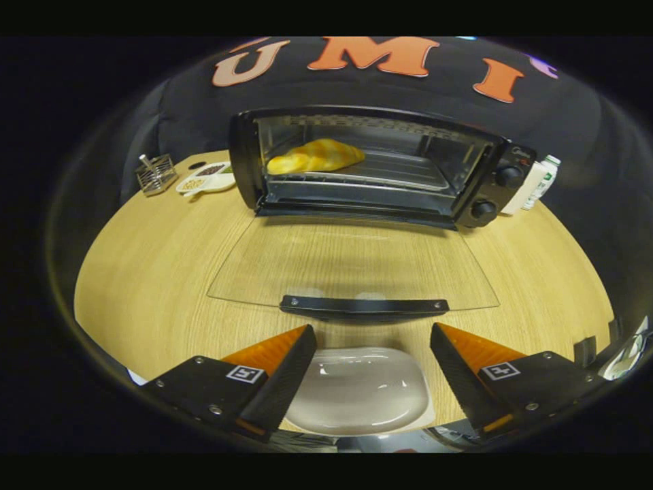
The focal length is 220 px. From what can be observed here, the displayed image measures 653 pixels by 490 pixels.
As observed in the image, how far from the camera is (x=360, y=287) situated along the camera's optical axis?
0.817ft

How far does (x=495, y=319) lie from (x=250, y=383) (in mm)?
279

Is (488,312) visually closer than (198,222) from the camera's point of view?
Yes

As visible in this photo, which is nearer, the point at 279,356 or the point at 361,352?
the point at 279,356

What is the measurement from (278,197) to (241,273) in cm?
13.0

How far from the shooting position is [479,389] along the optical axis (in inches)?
2.14

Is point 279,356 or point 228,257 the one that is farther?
point 228,257

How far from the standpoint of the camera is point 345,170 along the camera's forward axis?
0.304m

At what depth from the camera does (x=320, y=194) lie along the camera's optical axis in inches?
11.84

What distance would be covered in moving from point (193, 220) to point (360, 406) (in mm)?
390

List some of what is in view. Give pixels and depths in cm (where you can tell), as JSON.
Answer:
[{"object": "empty white plate", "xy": [360, 391], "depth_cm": 15.1}, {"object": "small wire holder", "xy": [156, 173]}, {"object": "green label", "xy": [541, 180]}, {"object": "black toaster oven", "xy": [495, 186], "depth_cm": 21.6}]

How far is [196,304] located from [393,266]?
25.6 cm

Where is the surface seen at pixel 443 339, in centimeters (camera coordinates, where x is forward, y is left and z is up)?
(11.2, -7.0, -6.8)

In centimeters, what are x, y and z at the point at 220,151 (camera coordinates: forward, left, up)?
(62.7, 37.3, 35.5)

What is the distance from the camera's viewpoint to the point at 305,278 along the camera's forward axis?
10.20 inches

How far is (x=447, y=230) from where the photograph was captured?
0.318 metres

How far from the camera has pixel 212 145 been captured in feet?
2.353

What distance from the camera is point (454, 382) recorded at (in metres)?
0.082
